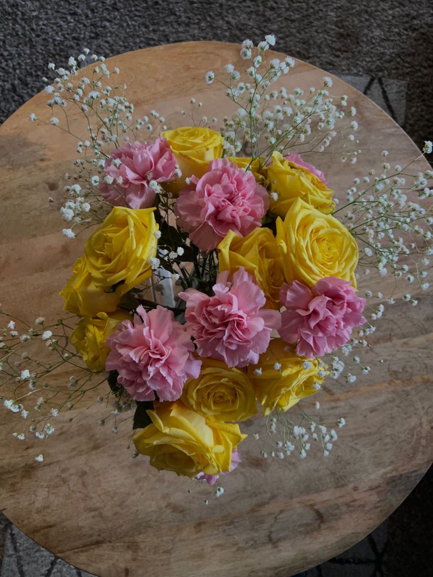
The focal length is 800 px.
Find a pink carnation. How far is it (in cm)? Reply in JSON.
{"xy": [230, 319], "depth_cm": 50.7}
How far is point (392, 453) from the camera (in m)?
0.760
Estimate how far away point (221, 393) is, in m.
0.555
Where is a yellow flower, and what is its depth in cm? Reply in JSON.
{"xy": [187, 440], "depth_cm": 54.2}
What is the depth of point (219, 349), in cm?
51.5
